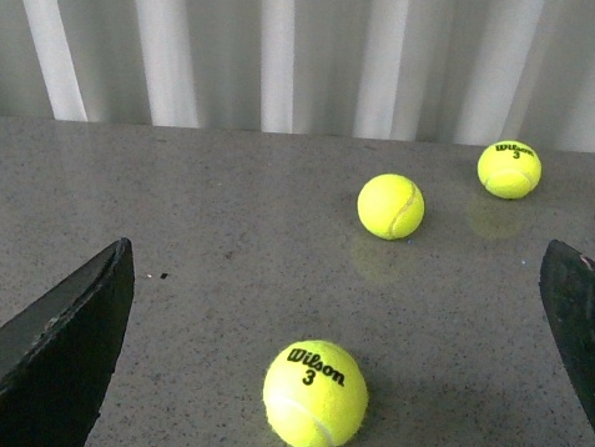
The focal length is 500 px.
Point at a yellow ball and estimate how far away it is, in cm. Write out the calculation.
Pixel: (314, 392)
Edges: (262, 393), (368, 393)
Span in the image = 368 − 262 = 106 px
Physical span ≈ 6.8 cm
Depth = focal length × physical span / span in the image = 500 × 6.8 / 106 = 32.1 cm
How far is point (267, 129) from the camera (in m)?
0.704
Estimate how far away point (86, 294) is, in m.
0.080
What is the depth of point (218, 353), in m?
0.386
